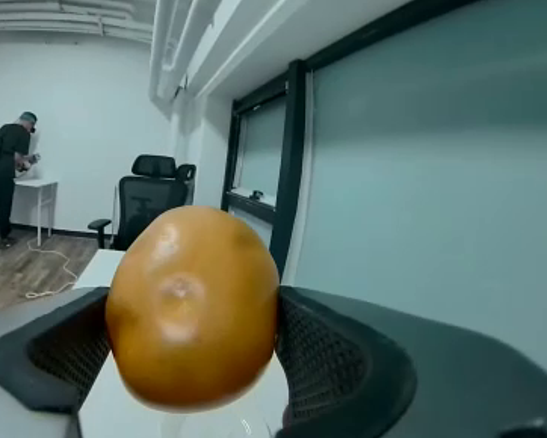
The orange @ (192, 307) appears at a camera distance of 0.06 metres.
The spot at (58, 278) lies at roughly 1.45 metres from the camera.
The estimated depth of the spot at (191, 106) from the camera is 2.40 metres.
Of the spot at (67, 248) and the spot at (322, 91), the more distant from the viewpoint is the spot at (67, 248).
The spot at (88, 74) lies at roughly 1.88 metres from the camera.
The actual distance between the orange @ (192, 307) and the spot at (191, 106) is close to 2.87 metres.
